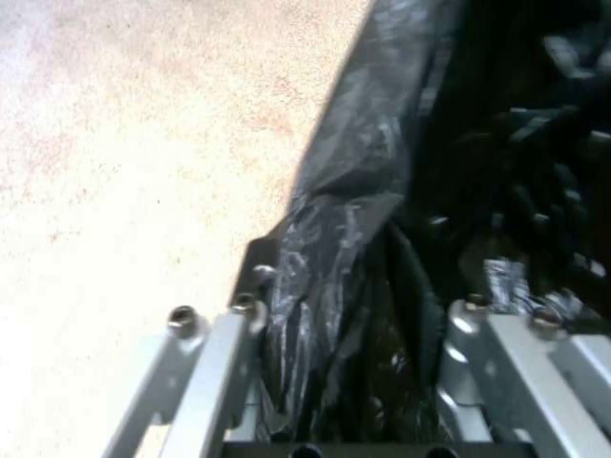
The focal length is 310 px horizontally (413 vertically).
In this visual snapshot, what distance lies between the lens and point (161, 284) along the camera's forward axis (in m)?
0.348

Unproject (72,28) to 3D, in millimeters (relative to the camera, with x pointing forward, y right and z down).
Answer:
(510, -385, -254)

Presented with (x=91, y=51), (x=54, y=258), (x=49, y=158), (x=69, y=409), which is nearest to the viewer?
(x=69, y=409)

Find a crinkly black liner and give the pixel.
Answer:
(356, 166)

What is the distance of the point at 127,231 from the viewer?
14.76 inches

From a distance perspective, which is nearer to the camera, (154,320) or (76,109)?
(154,320)

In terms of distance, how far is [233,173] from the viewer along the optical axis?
384 mm

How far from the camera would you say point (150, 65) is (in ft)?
1.514

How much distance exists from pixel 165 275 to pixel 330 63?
0.949 ft

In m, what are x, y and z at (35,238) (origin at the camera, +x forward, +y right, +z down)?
(0.387, -0.337, 0.003)

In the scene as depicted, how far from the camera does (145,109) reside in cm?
43.4

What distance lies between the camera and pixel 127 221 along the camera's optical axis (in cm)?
37.9

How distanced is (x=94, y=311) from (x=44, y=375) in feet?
0.215

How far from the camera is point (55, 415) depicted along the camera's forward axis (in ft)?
1.035

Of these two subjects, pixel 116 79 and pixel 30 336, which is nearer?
pixel 30 336

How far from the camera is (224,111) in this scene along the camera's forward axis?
417 millimetres

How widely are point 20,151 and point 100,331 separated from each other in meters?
0.263

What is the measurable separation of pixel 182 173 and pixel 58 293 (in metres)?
0.174
